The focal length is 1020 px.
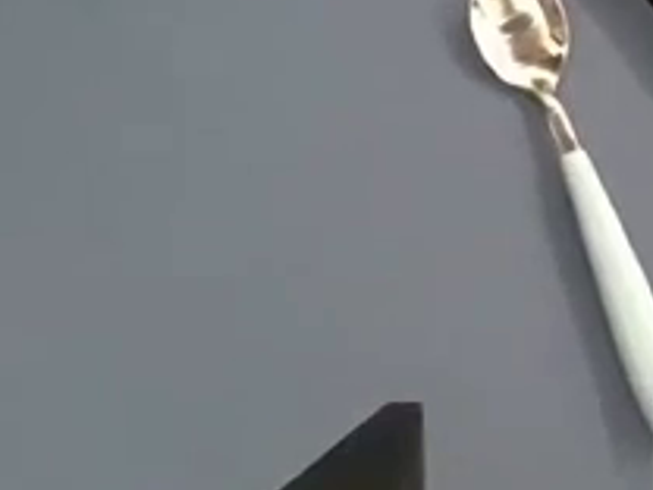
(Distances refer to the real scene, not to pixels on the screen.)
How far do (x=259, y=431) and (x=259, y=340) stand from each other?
2.5cm

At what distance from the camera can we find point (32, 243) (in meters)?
0.303

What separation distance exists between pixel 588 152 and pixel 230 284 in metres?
0.112

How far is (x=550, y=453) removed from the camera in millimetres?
266

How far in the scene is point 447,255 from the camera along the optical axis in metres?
0.291

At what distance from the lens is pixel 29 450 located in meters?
0.278

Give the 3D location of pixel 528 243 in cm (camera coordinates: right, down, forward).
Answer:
(5.9, 0.0, 29.1)

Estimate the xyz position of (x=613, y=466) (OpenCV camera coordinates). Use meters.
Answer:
(0.077, 0.059, 0.262)

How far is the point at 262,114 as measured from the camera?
314mm

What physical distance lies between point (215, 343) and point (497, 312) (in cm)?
7.8

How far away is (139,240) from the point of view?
0.300 meters

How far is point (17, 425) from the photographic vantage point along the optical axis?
0.281m

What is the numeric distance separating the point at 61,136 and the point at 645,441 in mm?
190

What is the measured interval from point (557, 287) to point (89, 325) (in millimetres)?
130

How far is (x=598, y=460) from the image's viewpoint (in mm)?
264

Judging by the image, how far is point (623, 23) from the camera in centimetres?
31.9

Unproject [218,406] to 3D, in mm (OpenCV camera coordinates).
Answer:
(-28, 43, 279)
